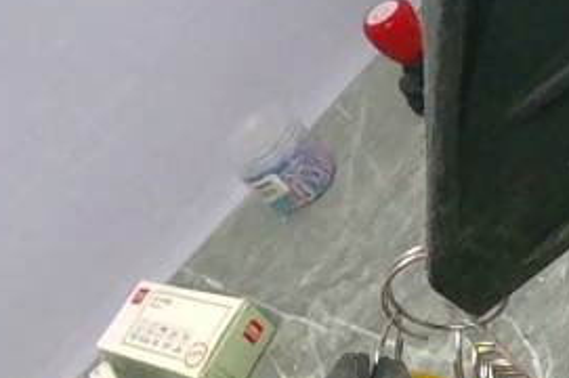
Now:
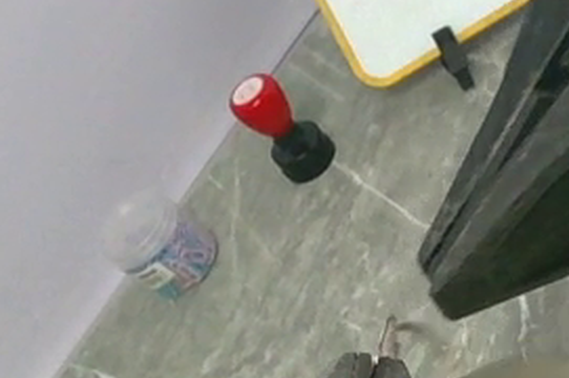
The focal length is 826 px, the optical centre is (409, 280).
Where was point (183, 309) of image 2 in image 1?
[293, 226]
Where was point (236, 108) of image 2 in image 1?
[368, 29]
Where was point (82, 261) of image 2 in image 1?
[208, 173]
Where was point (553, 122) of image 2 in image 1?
moved
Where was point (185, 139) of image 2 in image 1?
[321, 69]
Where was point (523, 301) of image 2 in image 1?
out of view
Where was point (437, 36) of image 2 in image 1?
out of view
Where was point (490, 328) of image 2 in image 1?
out of view
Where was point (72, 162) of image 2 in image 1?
[210, 75]
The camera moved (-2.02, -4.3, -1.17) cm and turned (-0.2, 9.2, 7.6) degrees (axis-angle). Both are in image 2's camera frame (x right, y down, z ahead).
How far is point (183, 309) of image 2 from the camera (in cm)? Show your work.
Match in image 1: (293, 226)
Lens distortion: small
With the camera's turn undone = (293, 226) rotated by (0.2, -9.2, -7.6) degrees = (147, 246)
Shift in y = 246 - 309 = -63 px
Pixels from centre = 246 - 280 = -34 px
Depth = (focal length × move down - pixels from centre × move ahead) / shift = (826 × (-4.3) - (-34) × (-1.17)) / (-63) = (-3551.8 - 39.78) / (-63) = -3591.58 / (-63) = 57.0 cm
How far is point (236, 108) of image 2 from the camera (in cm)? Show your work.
Match in image 1: (368, 29)
Lens distortion: small
With the camera's turn undone = (368, 29) rotated by (0.2, -9.2, -7.6) degrees = (199, 36)
Shift in y = 36 - 108 = -72 px
Pixels from centre = 36 - 280 = -244 px
Depth = (focal length × move down - pixels from centre × move ahead) / shift = (826 × (-4.3) - (-244) × (-1.17)) / (-72) = (-3551.8 - 285.48) / (-72) = -3837.28 / (-72) = 53.3 cm
